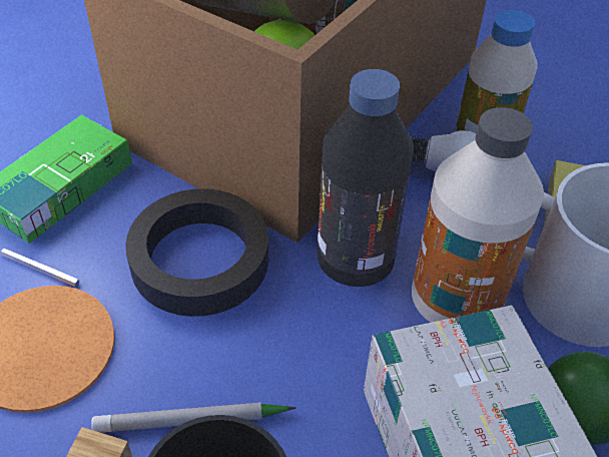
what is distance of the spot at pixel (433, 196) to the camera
Looking through the camera, the spot at pixel (433, 196) is about 48.6 cm away.
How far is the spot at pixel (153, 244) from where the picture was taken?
From where the picture was taken, the spot at pixel (153, 244) is about 58.6 cm away.
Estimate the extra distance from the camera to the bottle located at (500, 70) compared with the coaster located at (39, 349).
Relative to the coaster located at (39, 349), the bottle located at (500, 70) is further back by 7.8 cm.
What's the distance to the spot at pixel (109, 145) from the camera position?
The spot at pixel (109, 145) is at a depth of 62.8 cm.
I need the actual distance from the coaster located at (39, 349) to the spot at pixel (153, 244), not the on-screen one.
The actual distance between the coaster located at (39, 349) and the spot at pixel (153, 244) is close to 11.8 cm.
